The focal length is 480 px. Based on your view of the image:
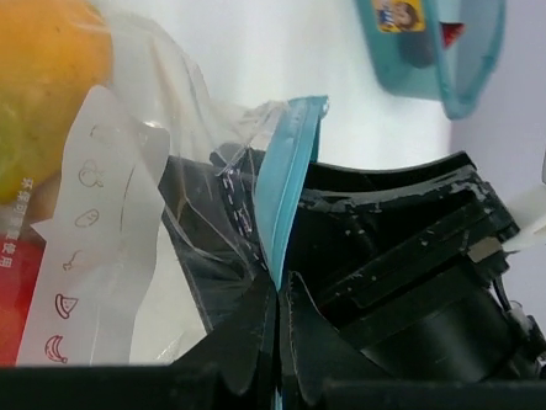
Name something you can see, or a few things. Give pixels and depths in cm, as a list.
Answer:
- white printed label (85, 246): 17.3 cm
- zip strip (285, 179): 13.6 cm

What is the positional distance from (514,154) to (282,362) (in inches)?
28.26

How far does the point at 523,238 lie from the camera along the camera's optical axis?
0.157 m

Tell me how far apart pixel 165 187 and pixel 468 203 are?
104 mm

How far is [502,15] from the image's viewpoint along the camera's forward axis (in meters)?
0.604

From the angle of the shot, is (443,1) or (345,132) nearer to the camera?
(345,132)

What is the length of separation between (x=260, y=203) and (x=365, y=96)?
1.279 feet

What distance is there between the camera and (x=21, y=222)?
188 millimetres

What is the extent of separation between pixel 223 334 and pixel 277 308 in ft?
0.068

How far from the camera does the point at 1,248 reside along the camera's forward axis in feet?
0.601

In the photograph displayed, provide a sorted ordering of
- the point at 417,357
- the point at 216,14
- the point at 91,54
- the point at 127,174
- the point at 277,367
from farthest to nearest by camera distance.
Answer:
the point at 216,14
the point at 91,54
the point at 127,174
the point at 417,357
the point at 277,367

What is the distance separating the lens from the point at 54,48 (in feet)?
0.629

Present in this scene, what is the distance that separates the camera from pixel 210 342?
0.089 m

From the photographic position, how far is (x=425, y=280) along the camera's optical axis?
14.8 cm

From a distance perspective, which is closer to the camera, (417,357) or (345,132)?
(417,357)

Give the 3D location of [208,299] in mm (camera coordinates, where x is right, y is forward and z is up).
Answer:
(-22, 165, -33)

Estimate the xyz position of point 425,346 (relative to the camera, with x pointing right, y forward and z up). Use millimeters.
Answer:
(51, 157, -47)

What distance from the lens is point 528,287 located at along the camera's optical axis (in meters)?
0.683
